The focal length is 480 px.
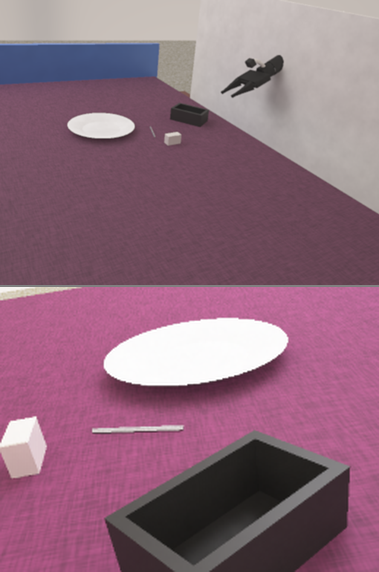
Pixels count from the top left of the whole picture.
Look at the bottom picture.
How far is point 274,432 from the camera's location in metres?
0.38

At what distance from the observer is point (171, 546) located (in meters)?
0.27

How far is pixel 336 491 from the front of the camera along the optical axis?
248 mm

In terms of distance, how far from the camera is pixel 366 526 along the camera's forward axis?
0.875ft

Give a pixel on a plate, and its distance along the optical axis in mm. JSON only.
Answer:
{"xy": [195, 352], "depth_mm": 552}

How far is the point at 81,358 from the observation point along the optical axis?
0.60 m

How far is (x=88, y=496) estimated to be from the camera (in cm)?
33.6

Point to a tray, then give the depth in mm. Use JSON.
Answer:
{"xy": [217, 516], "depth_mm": 287}

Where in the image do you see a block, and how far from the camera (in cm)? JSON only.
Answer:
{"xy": [22, 447], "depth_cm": 36.1}

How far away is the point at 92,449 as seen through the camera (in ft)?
1.30

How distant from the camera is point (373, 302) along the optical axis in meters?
0.64

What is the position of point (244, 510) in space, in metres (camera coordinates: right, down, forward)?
(0.034, 0.050, 0.291)
